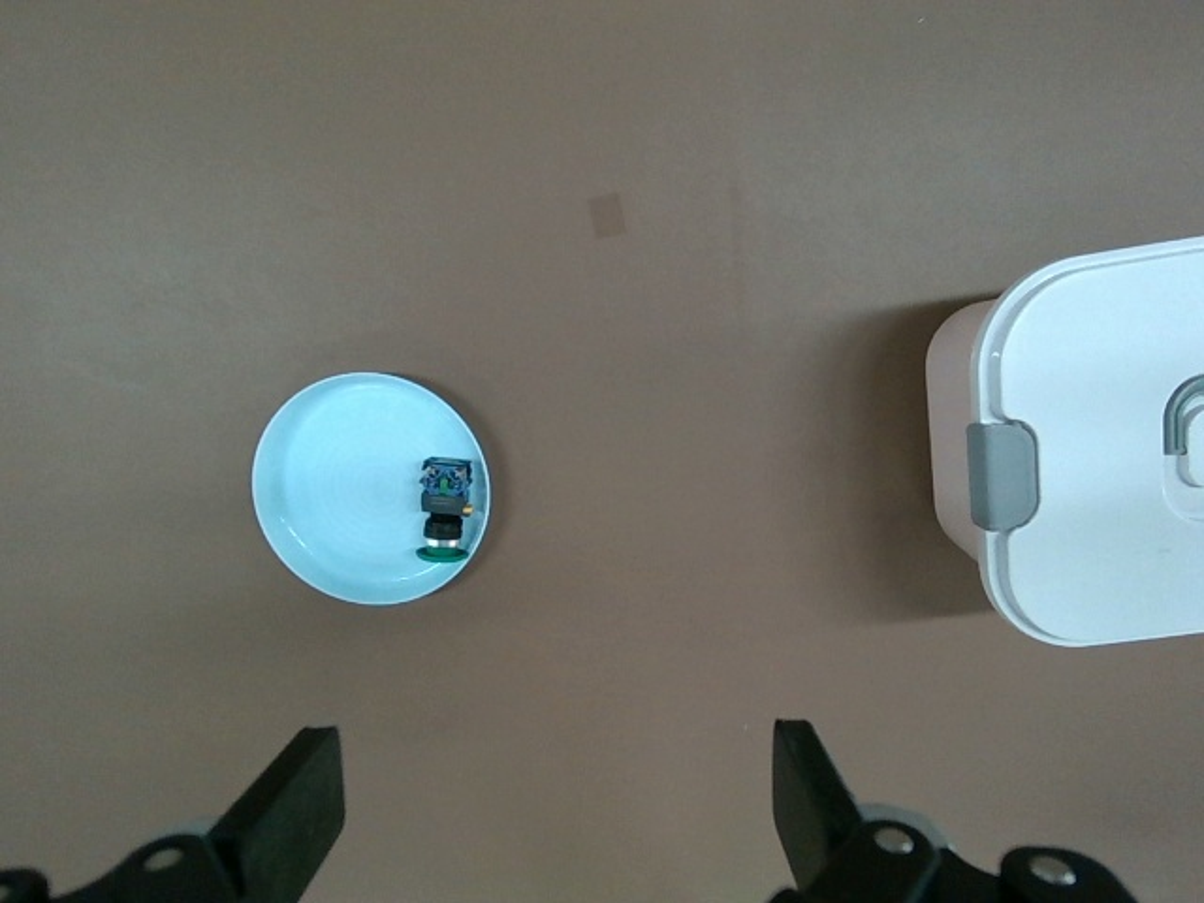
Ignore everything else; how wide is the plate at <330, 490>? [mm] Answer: Around 185mm.
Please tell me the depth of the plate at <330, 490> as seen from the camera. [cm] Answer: Around 58.0cm.
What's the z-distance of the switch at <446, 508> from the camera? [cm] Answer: Around 55.2cm.
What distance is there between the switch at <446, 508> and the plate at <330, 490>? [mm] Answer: Around 104mm.
